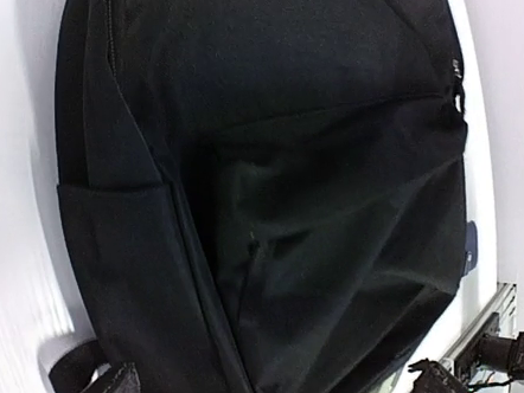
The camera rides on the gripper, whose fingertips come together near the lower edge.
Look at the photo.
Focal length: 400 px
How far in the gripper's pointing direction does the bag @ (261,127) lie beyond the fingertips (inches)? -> around 5.6 inches
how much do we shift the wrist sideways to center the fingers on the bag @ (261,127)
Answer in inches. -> 0.5 inches left
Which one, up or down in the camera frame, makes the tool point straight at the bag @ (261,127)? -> up
